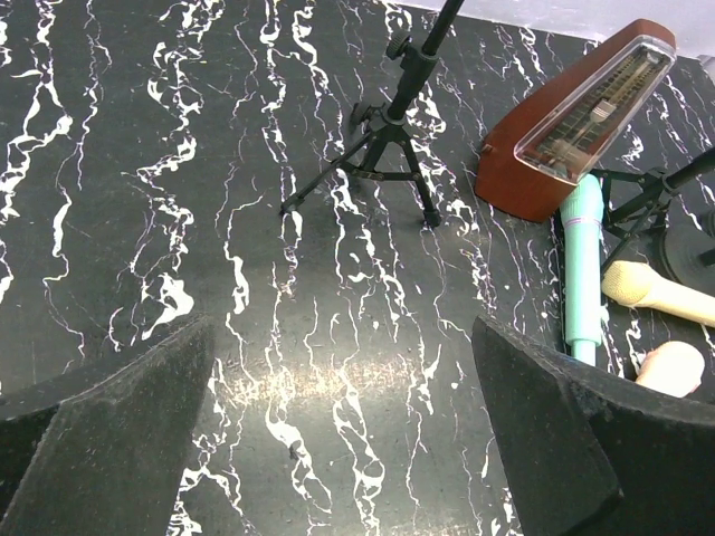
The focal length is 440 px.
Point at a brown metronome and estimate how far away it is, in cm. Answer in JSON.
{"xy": [552, 139], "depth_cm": 42.2}
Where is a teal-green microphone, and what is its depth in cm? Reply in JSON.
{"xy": [582, 209], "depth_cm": 48.1}
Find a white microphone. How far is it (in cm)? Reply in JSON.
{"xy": [631, 284], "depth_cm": 45.3}
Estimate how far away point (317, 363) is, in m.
0.37
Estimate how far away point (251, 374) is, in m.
0.35
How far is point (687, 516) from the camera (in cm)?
6.1
